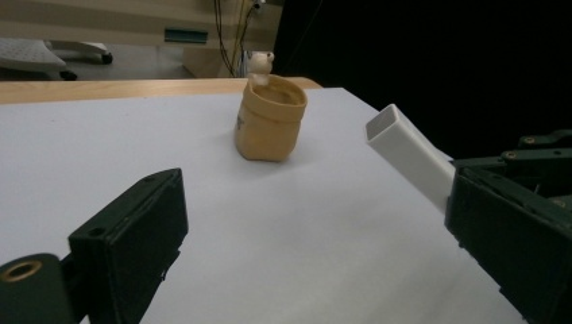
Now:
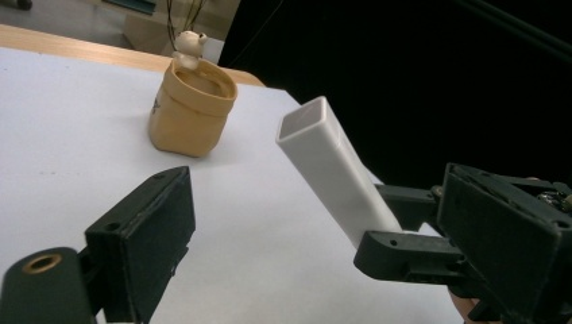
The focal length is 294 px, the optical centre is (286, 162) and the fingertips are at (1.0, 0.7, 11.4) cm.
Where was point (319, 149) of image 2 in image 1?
[399, 142]
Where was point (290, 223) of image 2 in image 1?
[373, 208]
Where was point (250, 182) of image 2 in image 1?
[329, 177]
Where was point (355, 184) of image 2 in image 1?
[434, 164]
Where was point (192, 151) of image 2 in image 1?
[275, 157]
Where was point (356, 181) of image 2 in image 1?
[434, 162]
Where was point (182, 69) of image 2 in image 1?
[257, 87]
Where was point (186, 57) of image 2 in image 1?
[259, 76]
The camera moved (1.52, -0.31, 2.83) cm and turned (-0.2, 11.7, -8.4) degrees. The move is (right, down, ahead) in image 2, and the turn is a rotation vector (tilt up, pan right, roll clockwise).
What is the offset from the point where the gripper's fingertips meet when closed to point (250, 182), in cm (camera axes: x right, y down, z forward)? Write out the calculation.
Same point in image 1: (329, 177)
Lens distortion: small
Without the rotation = (329, 177) rotated by (0.2, -11.7, 8.4) degrees = (266, 178)
Shift in x = 266 - 250 = 16 px
Pixels from centre = 266 - 286 = -20 px
Depth = (focal length * move right - pixels from centre * move ahead) / shift = (294 * 1.52 - (-20) * 2.83) / 16 = (446.88 - (-56.6)) / 16 = 503.48 / 16 = 31.5 cm
Right of the camera = (x - centre x) * depth / focal length = (250 - 286) * 31.5 / 294 = -3.9 cm
Down from the camera = (y - centre y) * depth / focal length = (182 - 162) * 31.5 / 294 = 2.1 cm
Offset = (right, down, depth) - fingertips = (-3.9, 2.1, 31.5) - (1.0, 0.7, 11.4) = (-4.9, 1.4, 20.1) cm
Between the fingers? no
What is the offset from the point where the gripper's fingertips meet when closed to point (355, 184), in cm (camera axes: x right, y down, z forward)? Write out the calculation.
Same point in image 1: (434, 164)
Lens distortion: small
Without the rotation = (434, 164) rotated by (0.2, -11.7, 8.4) degrees = (363, 179)
Shift in x = 363 - 355 = 8 px, too small to triangulate
Depth ~ 11.2 cm
Right of the camera = (x - centre x) * depth / focal length = (355 - 286) * 11.2 / 294 = 2.6 cm
Down from the camera = (y - centre y) * depth / focal length = (184 - 162) * 11.2 / 294 = 0.8 cm
Offset = (right, down, depth) - fingertips = (2.6, 0.8, 11.2) - (1.0, 0.7, 11.4) = (1.6, 0.1, -0.2) cm
Between the fingers? yes
